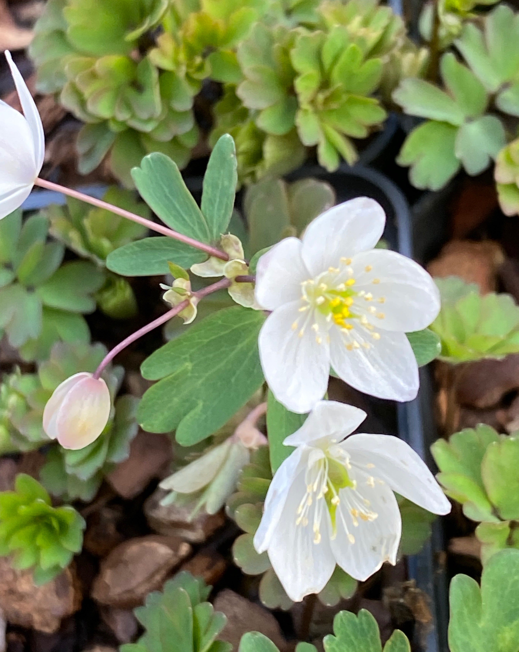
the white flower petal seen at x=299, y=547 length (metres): 0.011
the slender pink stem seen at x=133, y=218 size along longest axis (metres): 0.018
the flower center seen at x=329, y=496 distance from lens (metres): 0.079
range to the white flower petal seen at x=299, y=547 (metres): 0.077
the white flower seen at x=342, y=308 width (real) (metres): 0.019
